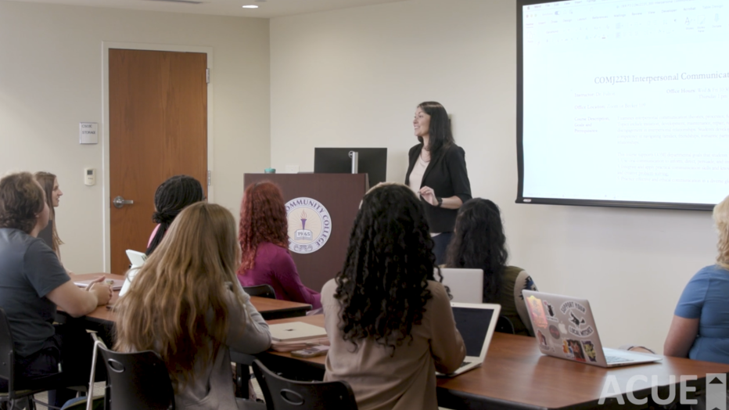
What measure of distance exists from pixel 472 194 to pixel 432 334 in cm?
364

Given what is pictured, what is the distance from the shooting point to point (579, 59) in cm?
473

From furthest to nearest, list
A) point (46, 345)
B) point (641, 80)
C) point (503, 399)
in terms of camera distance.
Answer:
point (641, 80)
point (46, 345)
point (503, 399)

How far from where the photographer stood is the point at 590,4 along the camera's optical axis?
4649mm

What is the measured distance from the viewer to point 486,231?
3.01 metres

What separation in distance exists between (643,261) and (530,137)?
1.10 m

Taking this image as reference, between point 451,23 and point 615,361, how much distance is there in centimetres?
390

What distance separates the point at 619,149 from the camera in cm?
460

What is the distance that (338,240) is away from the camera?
5173 mm

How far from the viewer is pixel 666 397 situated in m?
2.12

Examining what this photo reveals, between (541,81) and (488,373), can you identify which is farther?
(541,81)

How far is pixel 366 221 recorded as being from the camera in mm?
2111

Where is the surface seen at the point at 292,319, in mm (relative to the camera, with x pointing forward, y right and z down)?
(3004, -295, 473)

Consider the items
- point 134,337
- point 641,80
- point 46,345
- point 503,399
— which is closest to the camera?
point 503,399

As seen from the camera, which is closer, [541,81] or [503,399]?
[503,399]

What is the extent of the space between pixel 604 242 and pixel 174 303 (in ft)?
11.3

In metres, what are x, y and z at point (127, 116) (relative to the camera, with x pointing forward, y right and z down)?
(6.50, -2.11, -0.79)

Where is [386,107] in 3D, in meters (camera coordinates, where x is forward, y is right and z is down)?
(6.15, 0.18, -0.82)

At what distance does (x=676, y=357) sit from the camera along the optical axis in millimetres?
2445

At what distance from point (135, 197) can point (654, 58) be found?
445 centimetres

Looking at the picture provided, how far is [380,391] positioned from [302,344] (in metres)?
0.56

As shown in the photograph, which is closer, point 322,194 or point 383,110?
point 322,194

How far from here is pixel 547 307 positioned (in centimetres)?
231
